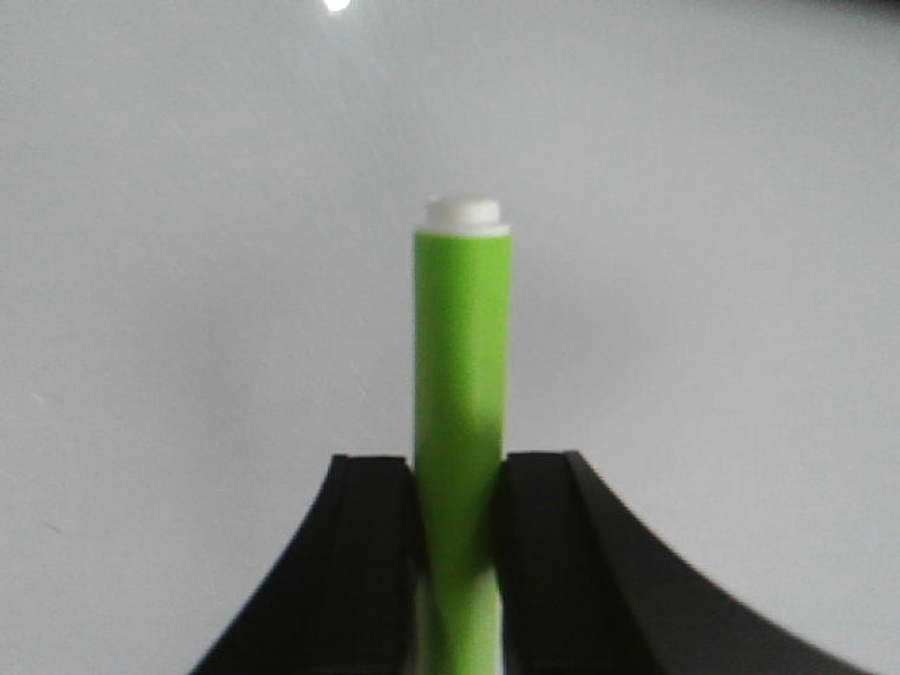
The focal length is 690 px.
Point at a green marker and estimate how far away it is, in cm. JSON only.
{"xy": [464, 245], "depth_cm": 9.2}
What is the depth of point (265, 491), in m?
0.207
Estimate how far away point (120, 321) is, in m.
0.211
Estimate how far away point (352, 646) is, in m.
0.073
